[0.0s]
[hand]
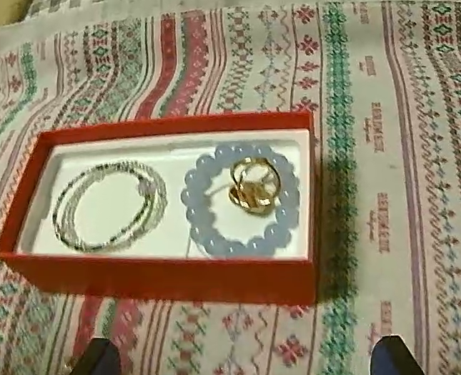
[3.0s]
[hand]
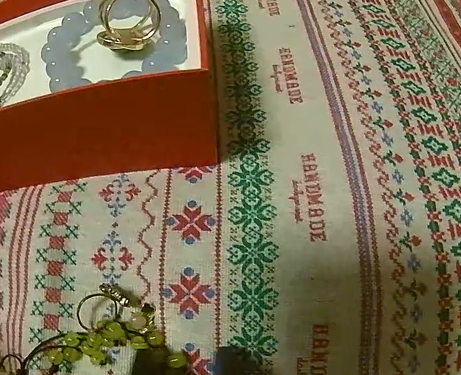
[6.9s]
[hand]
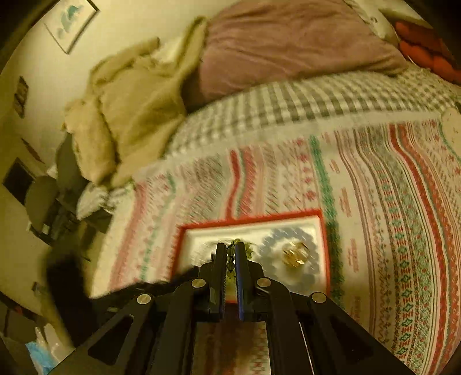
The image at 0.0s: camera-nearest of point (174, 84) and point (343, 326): point (343, 326)
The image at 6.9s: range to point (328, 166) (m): 0.247
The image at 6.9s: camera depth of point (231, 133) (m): 0.342
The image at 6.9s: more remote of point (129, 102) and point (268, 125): point (129, 102)
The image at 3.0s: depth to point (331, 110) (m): 0.155
